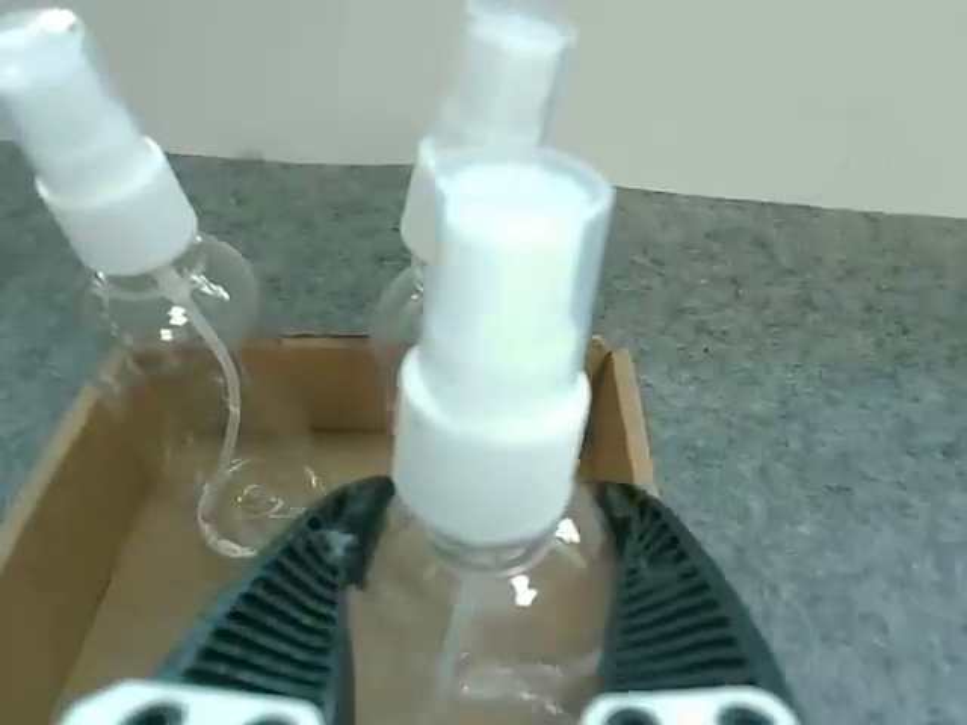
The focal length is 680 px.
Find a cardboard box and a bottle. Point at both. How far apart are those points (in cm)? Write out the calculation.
Cardboard box: pixel (109, 573), depth ~ 19.2 cm
Bottle: pixel (173, 293), depth ~ 13.8 cm
Gap in the image plane ~ 8.5 cm
Depth gap = 19.2 - 13.8 = 5.4 cm
Total distance = sqrt(gap in the image plane**2 + depth gap**2) = sqrt(8.5**2 + 5.4**2) = 10.1 cm
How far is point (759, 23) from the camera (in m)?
0.277
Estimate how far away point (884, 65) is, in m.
0.281
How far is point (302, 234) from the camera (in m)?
0.310
